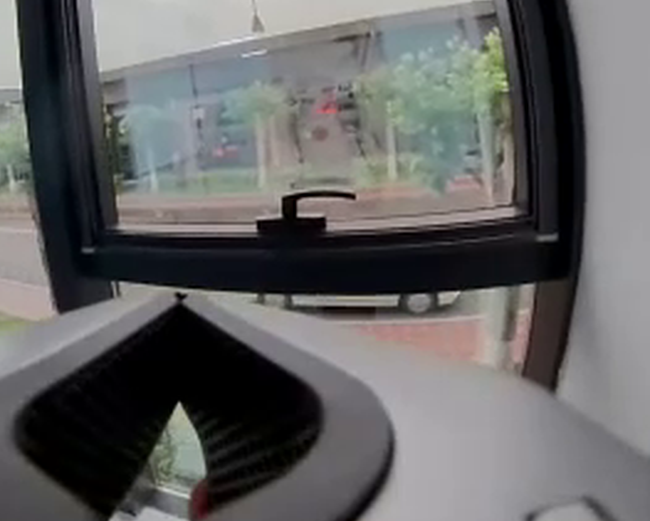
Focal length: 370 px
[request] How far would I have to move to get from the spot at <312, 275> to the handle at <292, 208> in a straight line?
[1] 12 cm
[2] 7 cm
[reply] [1] 12 cm
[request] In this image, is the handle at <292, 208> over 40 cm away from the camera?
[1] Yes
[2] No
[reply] [1] Yes
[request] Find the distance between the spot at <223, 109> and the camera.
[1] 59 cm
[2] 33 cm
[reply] [1] 59 cm
